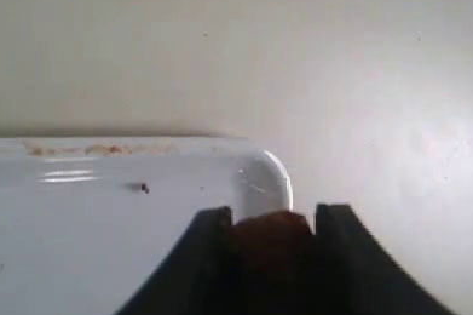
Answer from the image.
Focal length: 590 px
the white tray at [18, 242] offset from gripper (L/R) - left: 8.0 cm
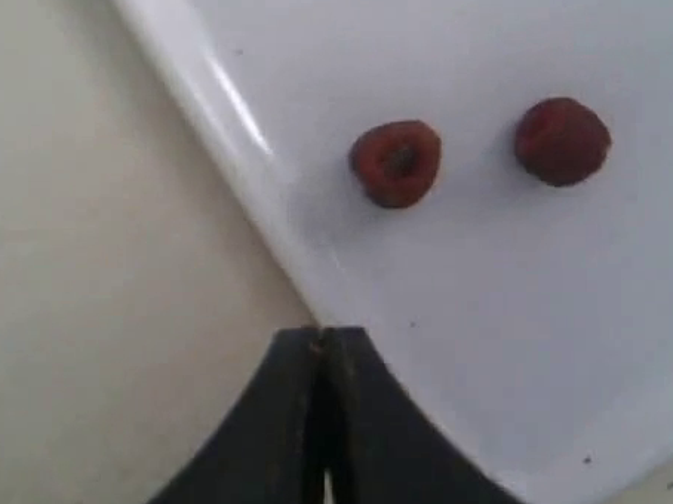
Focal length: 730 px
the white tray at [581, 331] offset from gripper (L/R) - right: 8.9 cm
